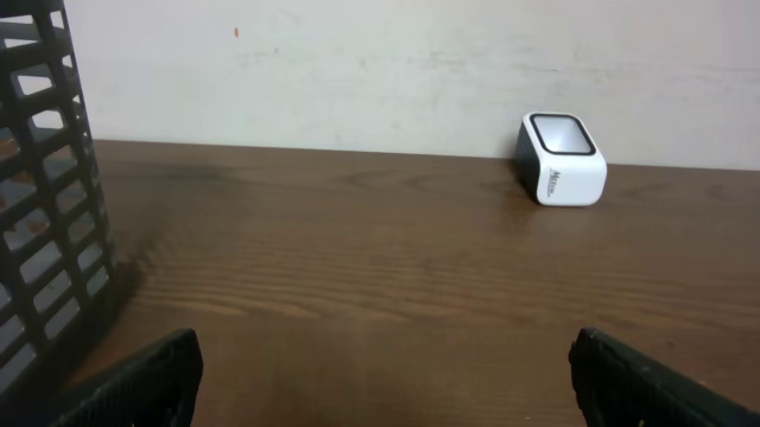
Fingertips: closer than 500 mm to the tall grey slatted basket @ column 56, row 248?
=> yes
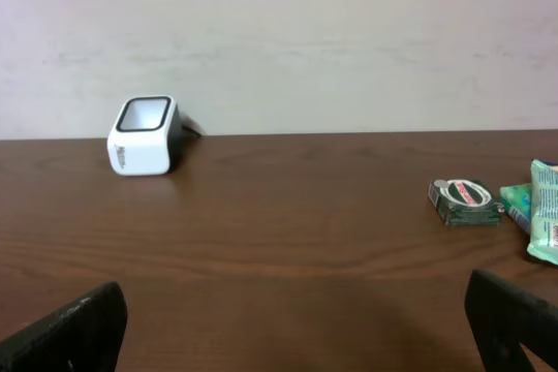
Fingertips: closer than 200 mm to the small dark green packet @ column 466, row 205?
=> no
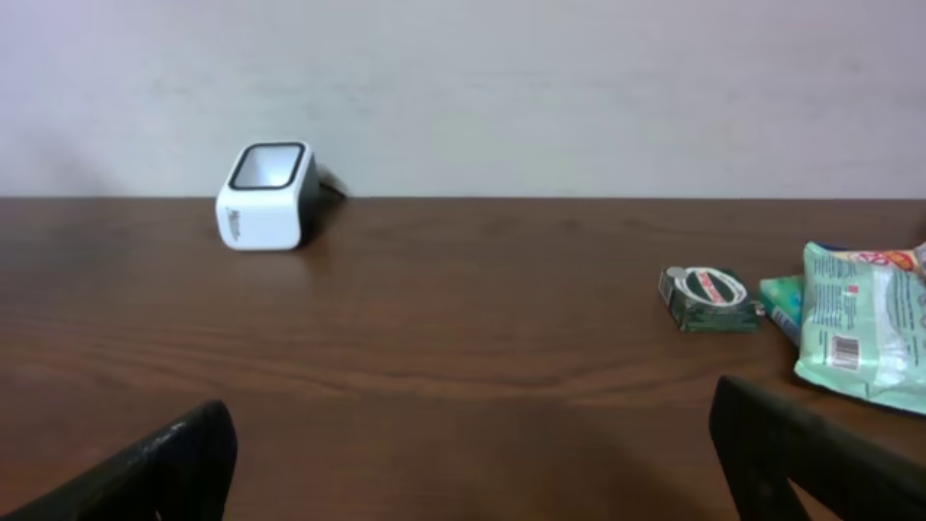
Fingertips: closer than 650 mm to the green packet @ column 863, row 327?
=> yes
